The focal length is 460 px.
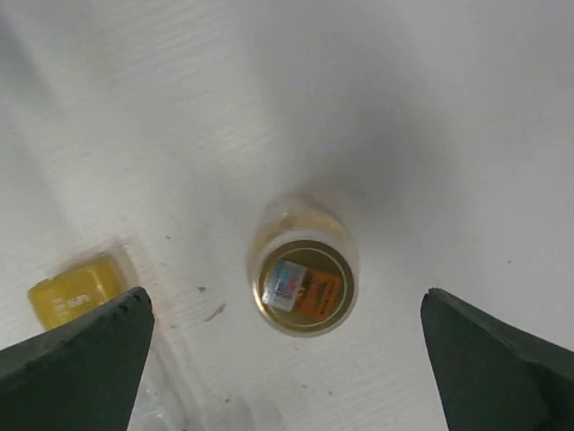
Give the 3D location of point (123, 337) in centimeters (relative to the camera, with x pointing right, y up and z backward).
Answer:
(-4.4, -3.2, -12.1)

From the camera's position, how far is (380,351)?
0.893 feet

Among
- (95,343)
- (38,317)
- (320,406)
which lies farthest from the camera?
(320,406)

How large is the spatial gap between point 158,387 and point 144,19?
0.683 ft

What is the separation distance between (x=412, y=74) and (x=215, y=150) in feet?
0.372

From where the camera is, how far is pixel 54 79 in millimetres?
248

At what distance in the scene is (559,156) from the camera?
0.836 ft

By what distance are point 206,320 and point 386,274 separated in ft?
0.359

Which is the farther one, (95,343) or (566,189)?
(566,189)

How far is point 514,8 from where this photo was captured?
24.4 cm

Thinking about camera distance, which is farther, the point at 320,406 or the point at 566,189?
the point at 320,406

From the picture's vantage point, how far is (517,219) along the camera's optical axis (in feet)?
0.853

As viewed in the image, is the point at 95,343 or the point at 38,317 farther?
the point at 38,317

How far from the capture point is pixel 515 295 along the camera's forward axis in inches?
10.51

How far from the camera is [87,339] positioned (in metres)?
0.100

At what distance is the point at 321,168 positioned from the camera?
0.839 feet

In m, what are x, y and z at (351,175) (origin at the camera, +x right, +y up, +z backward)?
(0.036, 0.022, -0.256)

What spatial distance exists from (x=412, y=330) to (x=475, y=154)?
0.108 m

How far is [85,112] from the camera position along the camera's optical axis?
0.251 metres

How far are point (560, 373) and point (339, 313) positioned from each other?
9.8 centimetres

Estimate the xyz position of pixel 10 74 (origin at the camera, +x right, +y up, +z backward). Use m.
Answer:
(-0.147, 0.074, -0.248)

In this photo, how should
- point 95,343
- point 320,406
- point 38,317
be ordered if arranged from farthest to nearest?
point 320,406 > point 38,317 > point 95,343

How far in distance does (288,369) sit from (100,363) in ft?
0.600
